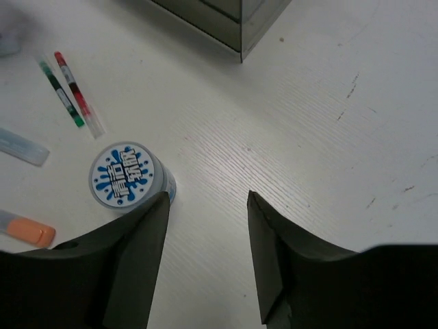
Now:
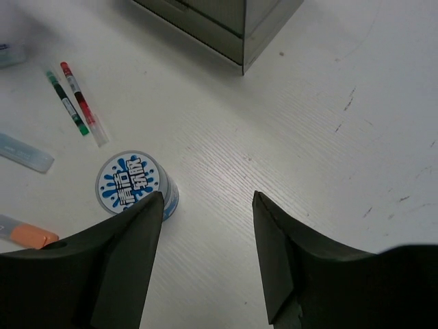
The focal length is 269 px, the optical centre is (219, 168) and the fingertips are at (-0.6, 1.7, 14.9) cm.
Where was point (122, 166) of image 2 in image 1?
[116, 158]
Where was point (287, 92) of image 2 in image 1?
[288, 80]
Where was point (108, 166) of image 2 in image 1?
[101, 157]
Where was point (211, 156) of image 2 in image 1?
[208, 147]
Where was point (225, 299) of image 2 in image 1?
[224, 292]
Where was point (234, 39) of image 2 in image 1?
[231, 24]
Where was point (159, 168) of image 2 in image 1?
[153, 159]
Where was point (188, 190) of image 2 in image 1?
[186, 182]
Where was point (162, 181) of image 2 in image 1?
[157, 172]
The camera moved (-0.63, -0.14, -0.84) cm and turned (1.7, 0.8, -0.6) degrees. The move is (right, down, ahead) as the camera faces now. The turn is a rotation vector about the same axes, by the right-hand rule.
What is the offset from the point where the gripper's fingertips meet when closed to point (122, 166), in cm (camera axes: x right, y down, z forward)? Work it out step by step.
In image 1: (116, 158)
Lens distortion: small
Without the rotation = (116, 158) rotated by (-1.7, -0.8, 0.6) degrees = (112, 165)
Parallax in x = 112 - 122 = -10 px
Pixels from centre = 112 - 219 = -107 px
Depth = (focal length × move right - pixels from centre × move ahead) / parallax = (269 × (-0.63) - (-107) × (-0.84)) / (-10) = (-169.47 - 89.88) / (-10) = -259.35 / (-10) = 25.9 cm
Right of the camera = (x - centre x) × depth / focal length = (122 - 219) × 25.9 / 269 = -9.3 cm
Down from the camera = (y - centre y) × depth / focal length = (166 - 168) × 25.9 / 269 = -0.2 cm
Offset = (right, down, depth) - fingertips = (-9.3, -0.2, 25.9) - (-0.6, 1.7, 14.9) = (-8.7, -1.9, 11.0) cm
Between the fingers? no
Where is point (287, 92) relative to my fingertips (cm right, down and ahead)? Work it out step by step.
In image 1: (288, 80)
Lens distortion: small
Without the rotation = (288, 80) rotated by (-1.7, -0.8, 0.6) degrees = (284, 90)
Parallax in x = 284 - 287 = -3 px, too small to triangulate
Depth ≈ 34.3 cm
Right of the camera = (x - centre x) × depth / focal length = (287 - 219) × 34.3 / 269 = 8.7 cm
Down from the camera = (y - centre y) × depth / focal length = (92 - 168) × 34.3 / 269 = -9.7 cm
Offset = (right, down, depth) - fingertips = (8.7, -9.7, 34.3) - (-0.6, 1.7, 14.9) = (9.3, -11.4, 19.4) cm
Between the fingers? no
